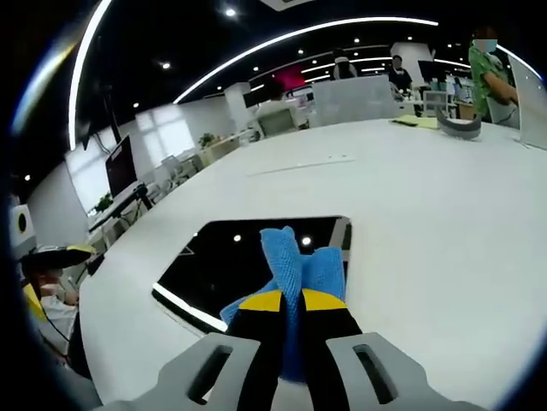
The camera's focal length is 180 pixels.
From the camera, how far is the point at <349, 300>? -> Looks like 4.2 inches.
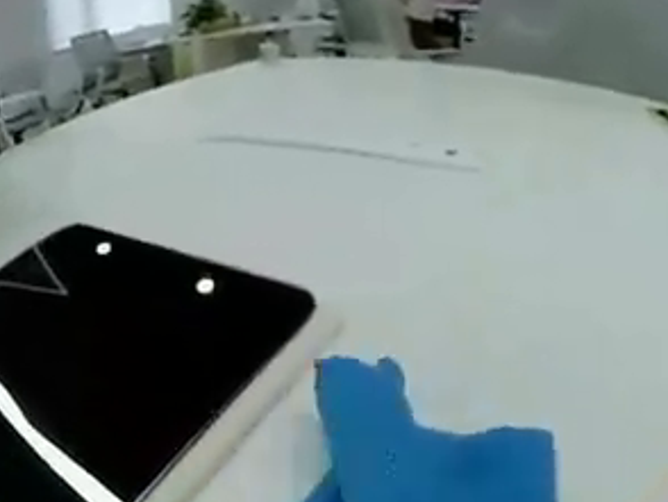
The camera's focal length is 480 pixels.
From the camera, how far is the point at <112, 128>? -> Looks like 30.7 inches.
